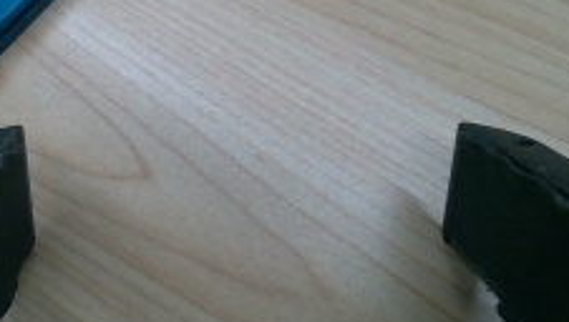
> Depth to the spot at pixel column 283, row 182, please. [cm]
11.2
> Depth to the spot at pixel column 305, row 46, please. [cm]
12.7
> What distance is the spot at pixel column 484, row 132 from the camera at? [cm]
9.0
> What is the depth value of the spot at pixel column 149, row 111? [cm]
11.4
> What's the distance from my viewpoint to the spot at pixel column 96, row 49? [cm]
11.9
